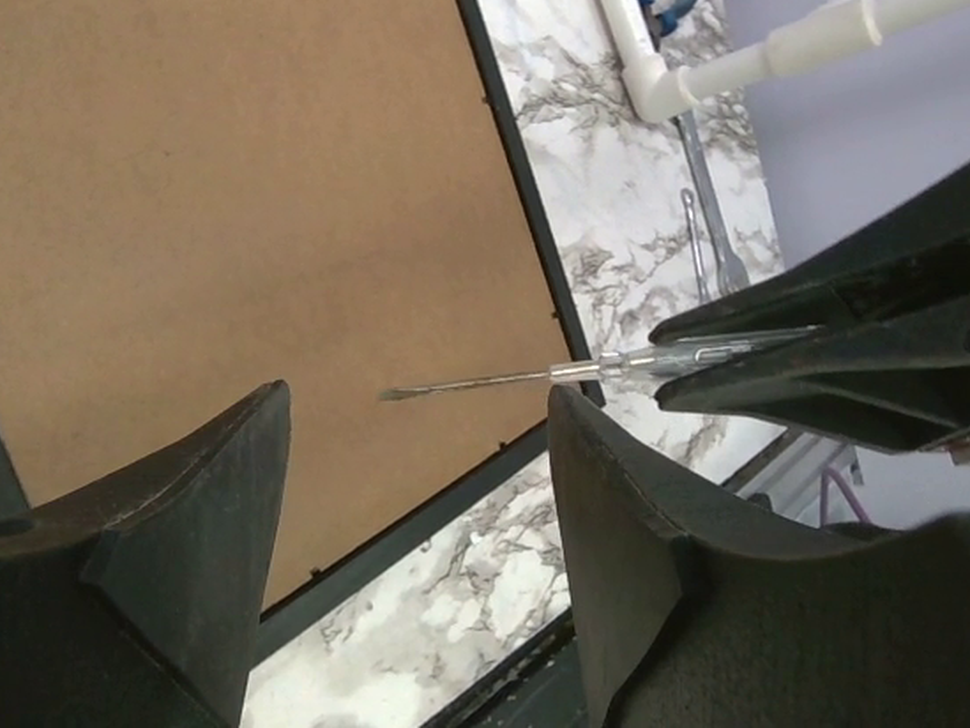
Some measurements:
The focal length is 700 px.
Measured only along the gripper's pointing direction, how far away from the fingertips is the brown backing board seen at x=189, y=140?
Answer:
About 17.0 centimeters, forward only.
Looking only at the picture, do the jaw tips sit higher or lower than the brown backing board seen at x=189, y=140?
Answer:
The jaw tips are lower in the picture.
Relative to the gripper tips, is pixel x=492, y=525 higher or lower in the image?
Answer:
In the image, pixel x=492, y=525 appears lower than the gripper tips.
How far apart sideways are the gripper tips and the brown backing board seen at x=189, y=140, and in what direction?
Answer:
Probably 10.7 centimeters left.
